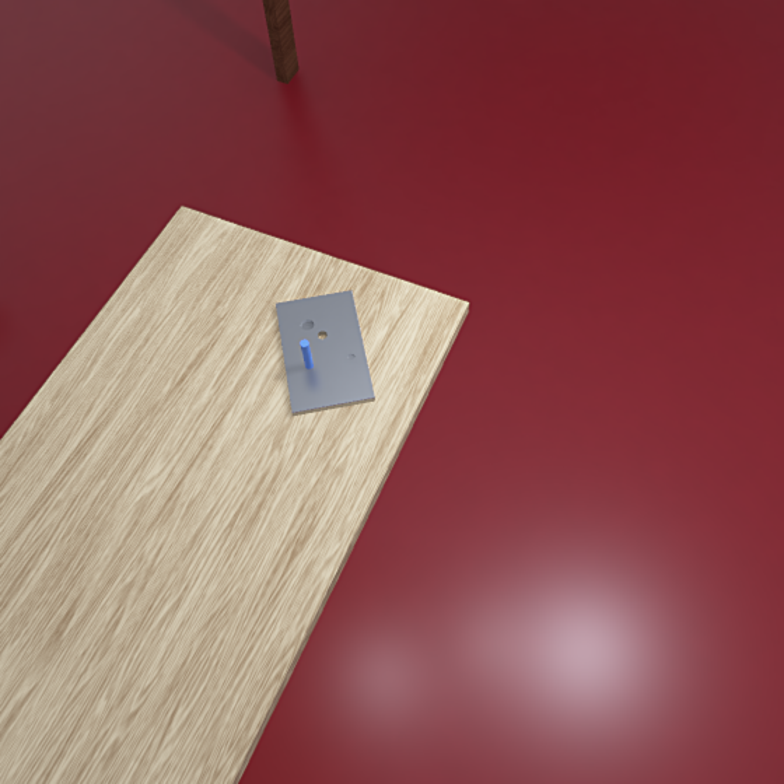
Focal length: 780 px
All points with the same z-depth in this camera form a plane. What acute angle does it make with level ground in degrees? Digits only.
30
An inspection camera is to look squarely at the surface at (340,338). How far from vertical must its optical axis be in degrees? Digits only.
0
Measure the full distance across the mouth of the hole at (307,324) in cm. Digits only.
2.1
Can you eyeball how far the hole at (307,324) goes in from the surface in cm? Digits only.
0.7
